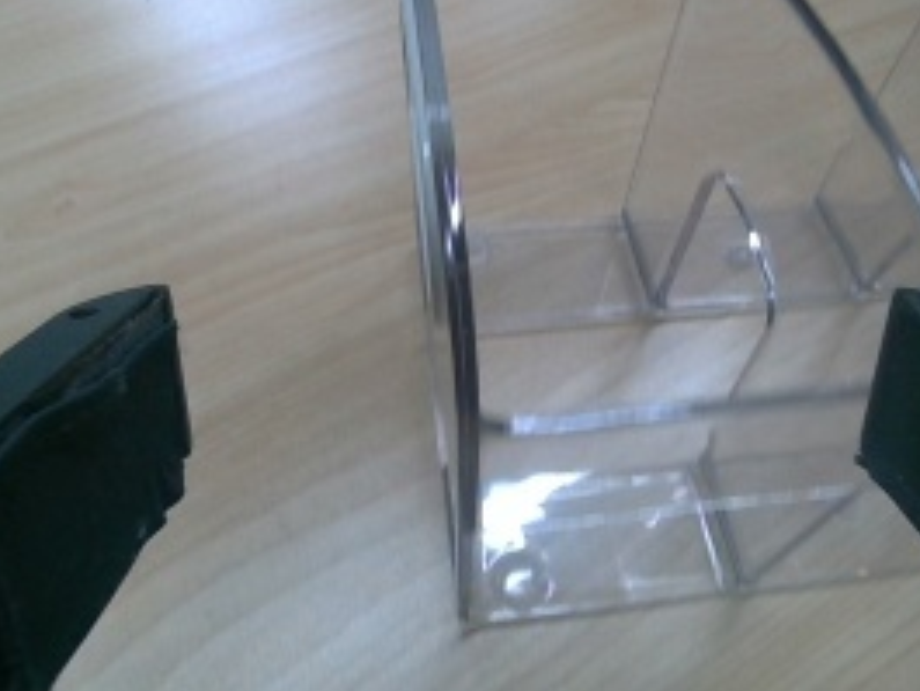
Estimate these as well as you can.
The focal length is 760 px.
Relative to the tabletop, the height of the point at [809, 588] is 0 mm.
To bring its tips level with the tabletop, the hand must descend 130 mm.
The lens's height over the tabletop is 216 mm.
